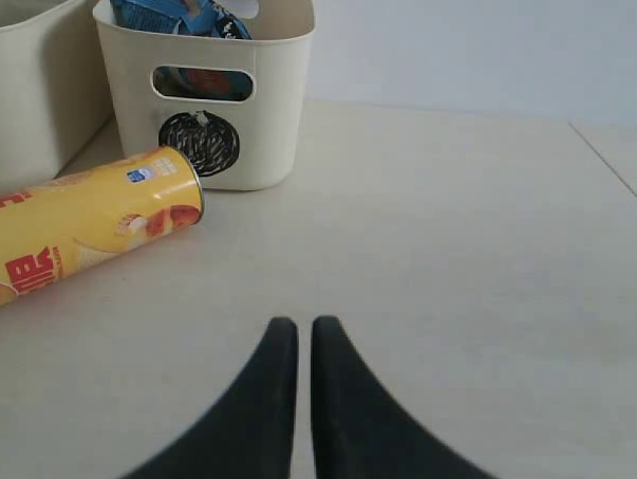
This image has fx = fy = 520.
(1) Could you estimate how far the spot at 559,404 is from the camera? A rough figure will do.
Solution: Roughly 33 centimetres
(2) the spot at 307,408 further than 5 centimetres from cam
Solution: Yes
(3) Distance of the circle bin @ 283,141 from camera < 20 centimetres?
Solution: No
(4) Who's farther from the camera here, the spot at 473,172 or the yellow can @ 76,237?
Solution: The spot at 473,172
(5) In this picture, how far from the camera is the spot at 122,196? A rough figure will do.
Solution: Roughly 36 centimetres
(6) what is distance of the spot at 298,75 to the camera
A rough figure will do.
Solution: Roughly 43 centimetres
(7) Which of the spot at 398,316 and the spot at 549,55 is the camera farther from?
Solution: The spot at 549,55
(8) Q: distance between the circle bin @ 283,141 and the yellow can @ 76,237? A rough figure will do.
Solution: Roughly 20 centimetres
